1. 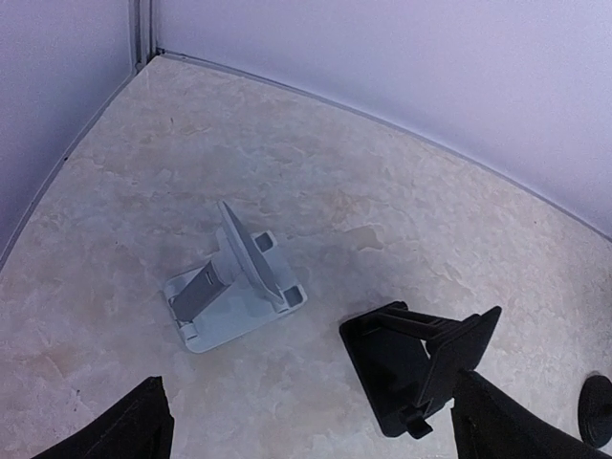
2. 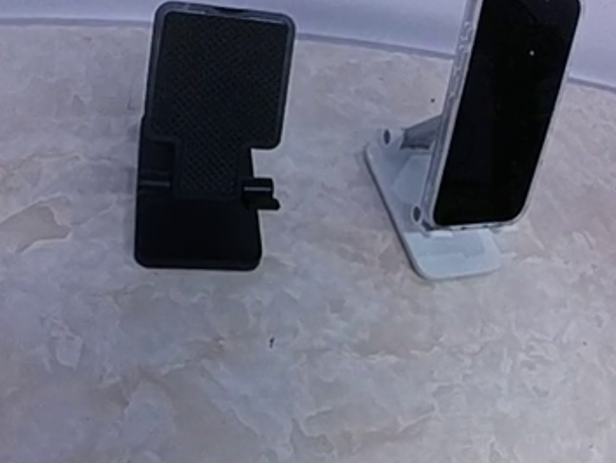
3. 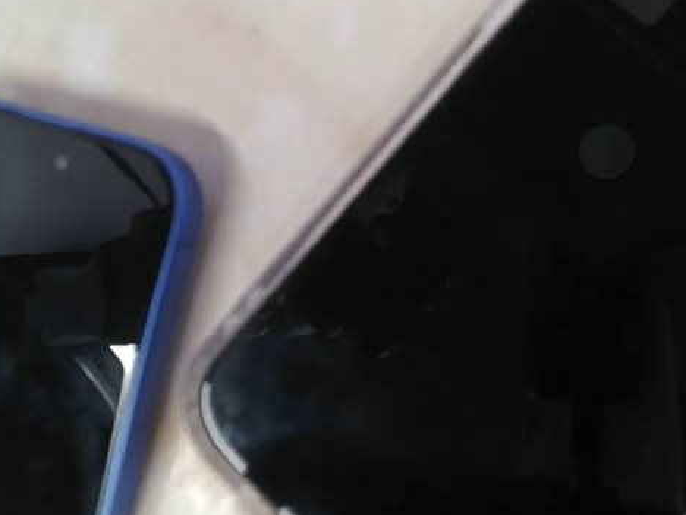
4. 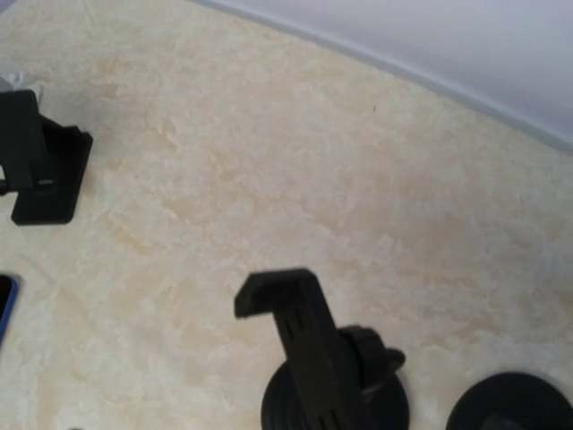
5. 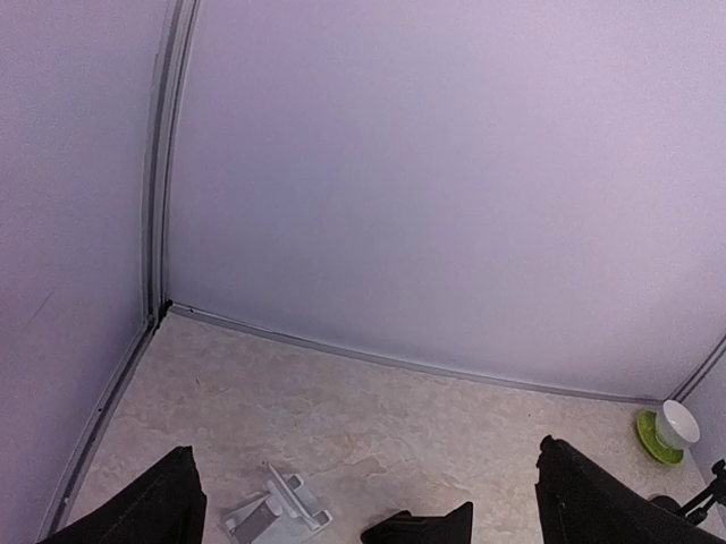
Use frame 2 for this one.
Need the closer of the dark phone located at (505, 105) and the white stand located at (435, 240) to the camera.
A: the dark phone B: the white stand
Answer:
A
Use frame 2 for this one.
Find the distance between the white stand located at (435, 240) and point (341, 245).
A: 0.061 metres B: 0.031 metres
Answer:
A
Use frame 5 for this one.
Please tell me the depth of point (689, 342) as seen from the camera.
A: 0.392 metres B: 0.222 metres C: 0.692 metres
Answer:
C
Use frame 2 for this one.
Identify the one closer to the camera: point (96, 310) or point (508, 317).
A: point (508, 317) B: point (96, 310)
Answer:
B
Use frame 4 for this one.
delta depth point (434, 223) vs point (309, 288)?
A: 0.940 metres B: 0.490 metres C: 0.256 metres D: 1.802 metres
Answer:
C
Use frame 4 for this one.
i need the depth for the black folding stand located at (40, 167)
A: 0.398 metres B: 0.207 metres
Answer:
A
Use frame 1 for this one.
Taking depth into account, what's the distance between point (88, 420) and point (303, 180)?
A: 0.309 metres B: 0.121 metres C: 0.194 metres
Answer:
A
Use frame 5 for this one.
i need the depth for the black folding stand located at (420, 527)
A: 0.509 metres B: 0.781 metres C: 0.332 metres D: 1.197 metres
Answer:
C
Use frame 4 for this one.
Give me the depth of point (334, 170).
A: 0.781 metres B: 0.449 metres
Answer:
B
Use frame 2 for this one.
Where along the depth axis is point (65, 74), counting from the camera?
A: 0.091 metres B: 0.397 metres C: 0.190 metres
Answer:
B
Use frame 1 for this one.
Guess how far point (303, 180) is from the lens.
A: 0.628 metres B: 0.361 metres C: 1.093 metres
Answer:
B
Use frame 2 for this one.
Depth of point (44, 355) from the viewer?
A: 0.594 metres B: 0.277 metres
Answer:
B
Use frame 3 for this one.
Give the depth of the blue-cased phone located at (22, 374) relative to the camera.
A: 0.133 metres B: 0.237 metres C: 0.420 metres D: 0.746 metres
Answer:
A
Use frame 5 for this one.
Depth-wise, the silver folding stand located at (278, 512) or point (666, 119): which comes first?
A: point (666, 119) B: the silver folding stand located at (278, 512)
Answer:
B
